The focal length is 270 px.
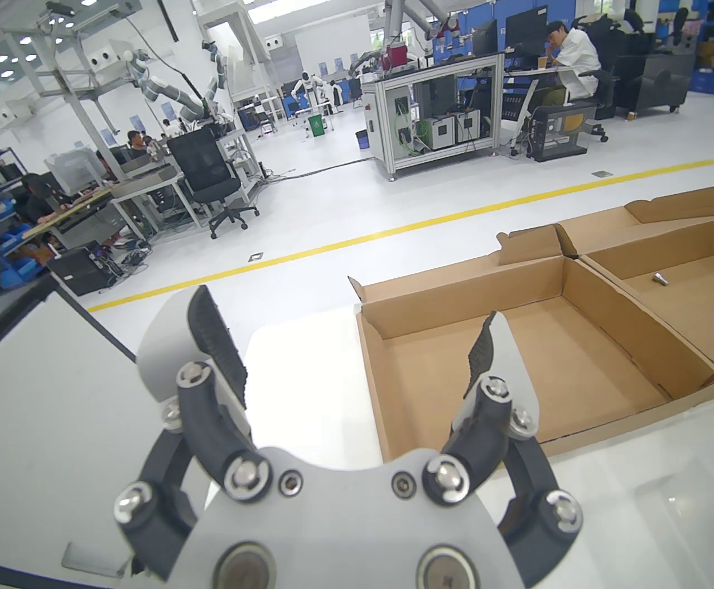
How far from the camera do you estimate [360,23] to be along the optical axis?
4785mm

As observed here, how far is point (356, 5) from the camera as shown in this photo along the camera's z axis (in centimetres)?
457.8

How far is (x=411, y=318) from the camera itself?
0.412 metres

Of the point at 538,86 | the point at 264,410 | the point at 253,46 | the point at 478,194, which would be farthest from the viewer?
the point at 253,46

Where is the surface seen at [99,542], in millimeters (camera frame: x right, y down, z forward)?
(-413, 405, 384)

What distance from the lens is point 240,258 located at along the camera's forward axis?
244.3 cm

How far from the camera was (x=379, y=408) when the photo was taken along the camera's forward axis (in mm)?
267

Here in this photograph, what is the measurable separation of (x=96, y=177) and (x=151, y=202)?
2.199 ft

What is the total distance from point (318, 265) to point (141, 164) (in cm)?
330.8

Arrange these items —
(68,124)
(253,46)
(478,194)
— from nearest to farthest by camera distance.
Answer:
(478,194), (68,124), (253,46)

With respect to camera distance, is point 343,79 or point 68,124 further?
point 343,79

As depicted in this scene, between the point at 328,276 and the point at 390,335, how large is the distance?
4.932 feet

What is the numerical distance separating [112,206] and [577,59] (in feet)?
18.400

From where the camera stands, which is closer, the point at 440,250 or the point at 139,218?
the point at 440,250

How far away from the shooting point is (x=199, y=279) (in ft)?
7.643

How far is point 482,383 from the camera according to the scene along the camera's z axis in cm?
8.4

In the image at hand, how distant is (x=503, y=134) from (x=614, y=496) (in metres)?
3.785

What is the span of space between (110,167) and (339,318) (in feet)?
15.021

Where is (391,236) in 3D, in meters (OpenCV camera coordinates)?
(0.343, -0.483, 2.091)

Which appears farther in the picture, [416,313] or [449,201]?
[449,201]

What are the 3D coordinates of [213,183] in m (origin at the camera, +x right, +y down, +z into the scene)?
(-1.495, -1.276, 2.912)

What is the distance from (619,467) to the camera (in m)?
0.228

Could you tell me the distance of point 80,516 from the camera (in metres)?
0.378
